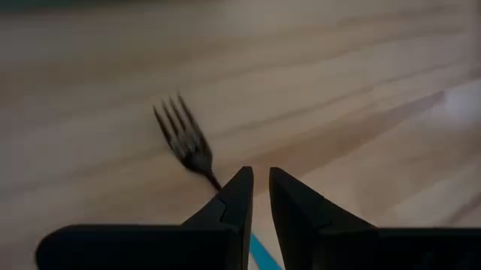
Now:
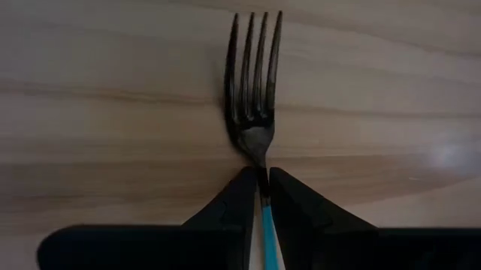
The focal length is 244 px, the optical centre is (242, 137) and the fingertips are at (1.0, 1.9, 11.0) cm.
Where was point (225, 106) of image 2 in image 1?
[172, 149]
